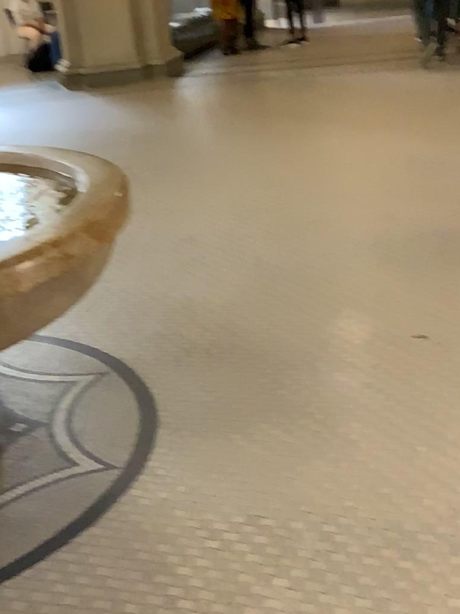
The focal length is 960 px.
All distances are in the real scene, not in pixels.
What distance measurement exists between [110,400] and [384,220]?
7.17ft

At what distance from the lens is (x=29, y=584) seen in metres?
2.33

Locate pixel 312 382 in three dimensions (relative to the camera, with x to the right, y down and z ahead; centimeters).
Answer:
(28, 25, 326)

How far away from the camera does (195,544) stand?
245 cm

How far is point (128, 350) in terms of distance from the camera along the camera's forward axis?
11.9ft

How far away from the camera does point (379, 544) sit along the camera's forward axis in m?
2.39

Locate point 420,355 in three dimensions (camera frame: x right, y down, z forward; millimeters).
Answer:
(659, 169, 3395)

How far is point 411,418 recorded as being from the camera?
2.98 metres

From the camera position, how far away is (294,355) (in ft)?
11.4

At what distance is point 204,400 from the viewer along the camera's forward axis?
126 inches

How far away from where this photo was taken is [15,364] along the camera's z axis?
3.49 metres

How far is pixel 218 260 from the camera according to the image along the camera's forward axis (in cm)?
452

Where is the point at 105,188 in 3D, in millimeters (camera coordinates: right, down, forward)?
(-357, -339, 2746)
